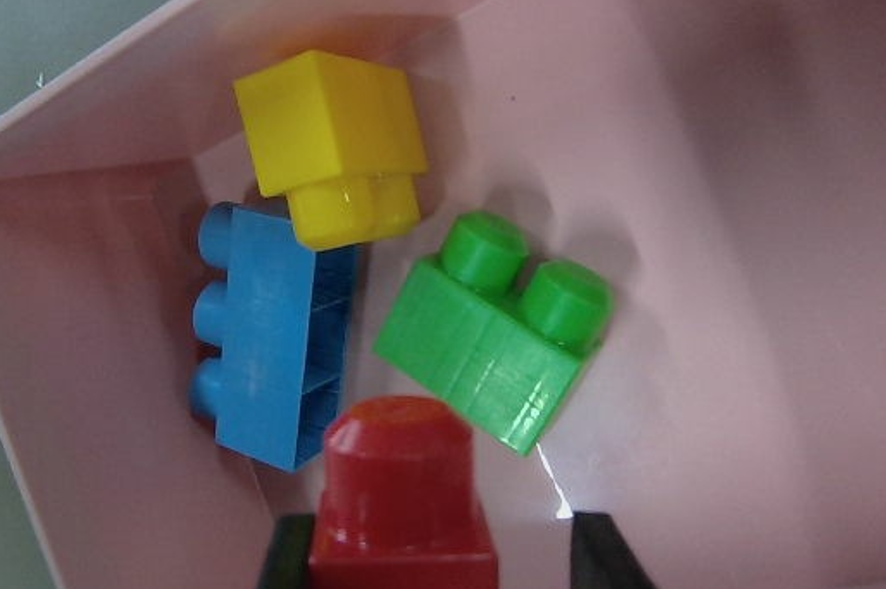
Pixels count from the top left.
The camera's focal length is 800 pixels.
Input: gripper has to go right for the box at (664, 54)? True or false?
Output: True
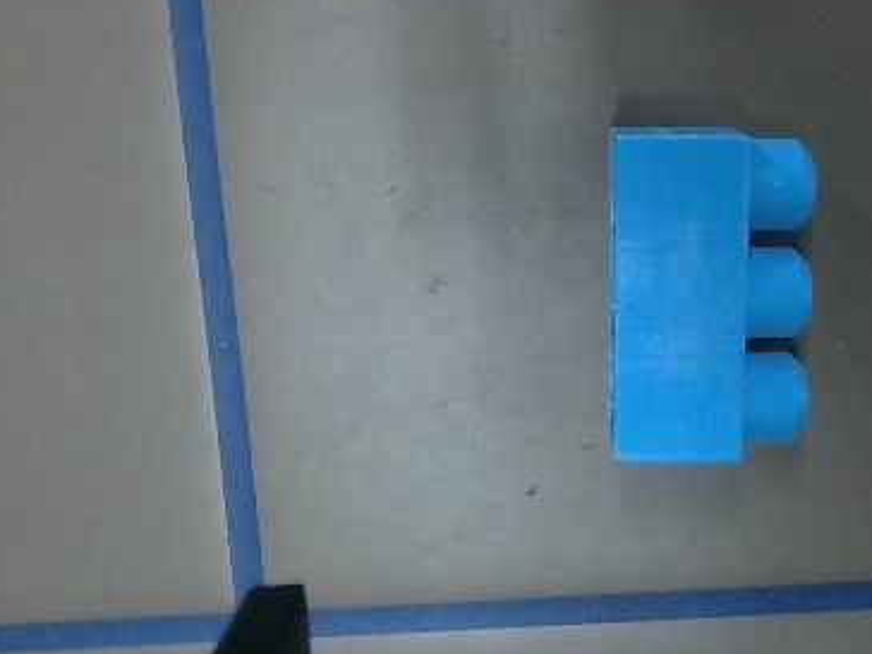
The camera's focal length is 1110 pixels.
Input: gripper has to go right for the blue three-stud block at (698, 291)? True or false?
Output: True
